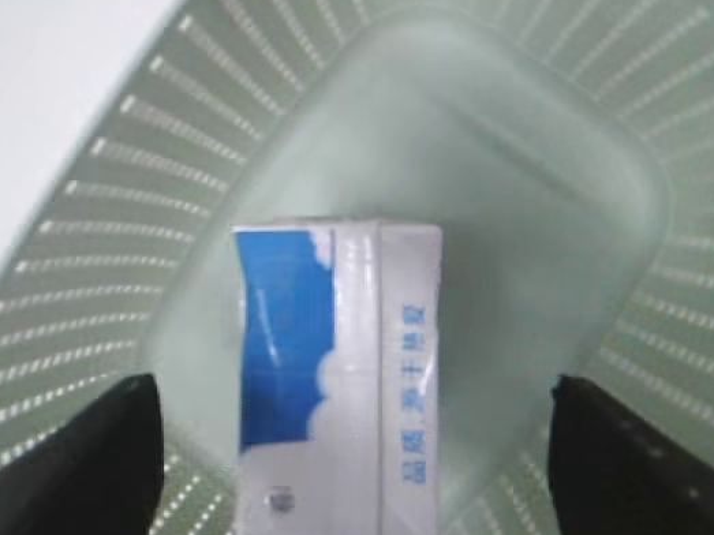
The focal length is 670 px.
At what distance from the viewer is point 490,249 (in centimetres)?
25.7

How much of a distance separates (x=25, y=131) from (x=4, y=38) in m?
0.04

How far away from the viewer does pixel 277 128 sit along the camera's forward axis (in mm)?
257

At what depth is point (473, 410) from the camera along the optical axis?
0.849 feet

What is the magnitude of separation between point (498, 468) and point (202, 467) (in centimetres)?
11.3

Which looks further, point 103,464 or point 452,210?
point 452,210

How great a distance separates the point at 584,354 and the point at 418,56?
12.9 cm

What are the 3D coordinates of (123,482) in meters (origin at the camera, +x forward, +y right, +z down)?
(0.103, -0.036, 0.033)

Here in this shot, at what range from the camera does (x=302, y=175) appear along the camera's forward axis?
260mm

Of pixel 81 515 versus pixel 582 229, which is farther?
pixel 582 229

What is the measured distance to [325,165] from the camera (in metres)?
0.26

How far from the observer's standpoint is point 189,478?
0.26m

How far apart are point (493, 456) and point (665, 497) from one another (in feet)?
0.59

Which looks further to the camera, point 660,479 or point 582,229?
point 582,229

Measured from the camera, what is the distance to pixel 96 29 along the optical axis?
0.27m

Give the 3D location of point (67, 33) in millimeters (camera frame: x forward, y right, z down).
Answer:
(271, -118, -96)

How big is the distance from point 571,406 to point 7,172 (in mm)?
245

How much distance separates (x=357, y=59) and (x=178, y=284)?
0.11 m

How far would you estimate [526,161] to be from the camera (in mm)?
255

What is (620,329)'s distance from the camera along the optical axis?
250 millimetres

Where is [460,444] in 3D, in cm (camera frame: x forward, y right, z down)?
(25.9, 4.0, 6.7)
